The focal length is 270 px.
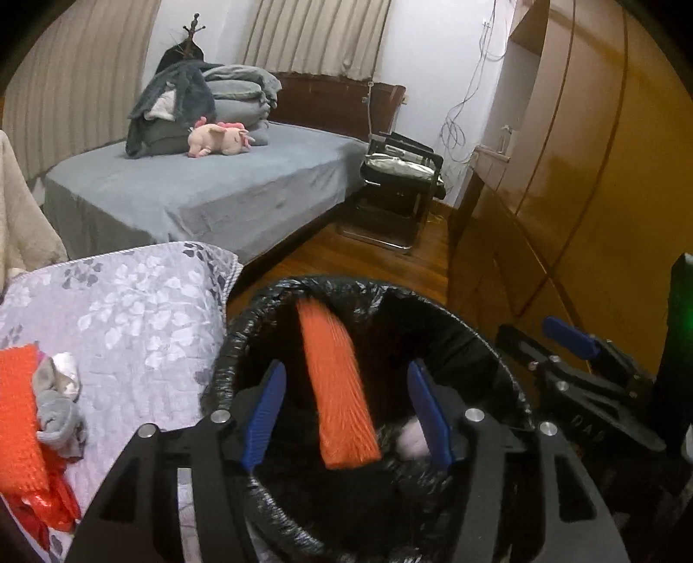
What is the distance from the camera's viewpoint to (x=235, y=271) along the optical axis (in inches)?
17.64

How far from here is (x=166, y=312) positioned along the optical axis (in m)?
0.251

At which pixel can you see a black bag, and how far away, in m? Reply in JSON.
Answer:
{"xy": [243, 334], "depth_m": 0.225}

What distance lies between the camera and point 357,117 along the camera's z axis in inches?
74.63

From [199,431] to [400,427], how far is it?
341 mm

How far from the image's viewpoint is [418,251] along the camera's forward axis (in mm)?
1637

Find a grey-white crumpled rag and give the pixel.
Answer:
[59,403]

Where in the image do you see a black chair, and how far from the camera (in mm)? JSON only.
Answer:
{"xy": [403, 173], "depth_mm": 1275}

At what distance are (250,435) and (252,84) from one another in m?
1.494

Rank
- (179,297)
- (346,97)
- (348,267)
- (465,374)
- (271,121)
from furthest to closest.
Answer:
1. (271,121)
2. (346,97)
3. (348,267)
4. (465,374)
5. (179,297)

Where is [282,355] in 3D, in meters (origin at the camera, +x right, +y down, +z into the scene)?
(-0.067, 0.063, 0.270)

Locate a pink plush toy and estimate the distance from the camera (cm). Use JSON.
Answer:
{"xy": [219, 139], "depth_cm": 92.0}

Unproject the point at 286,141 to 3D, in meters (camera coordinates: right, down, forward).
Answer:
(-0.356, -0.906, 1.353)

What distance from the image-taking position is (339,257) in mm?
1370

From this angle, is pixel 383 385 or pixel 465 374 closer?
pixel 465 374

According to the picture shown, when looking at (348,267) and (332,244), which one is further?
(332,244)

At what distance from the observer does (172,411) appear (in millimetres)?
176

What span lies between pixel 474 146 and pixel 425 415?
7.795 feet

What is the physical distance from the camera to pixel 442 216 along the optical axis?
2.242 m

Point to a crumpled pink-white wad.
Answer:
[412,438]

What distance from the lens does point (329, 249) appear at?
55.32 inches

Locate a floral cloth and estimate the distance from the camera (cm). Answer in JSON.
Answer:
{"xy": [130, 312], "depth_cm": 23.7}

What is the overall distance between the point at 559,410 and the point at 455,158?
2.327 metres
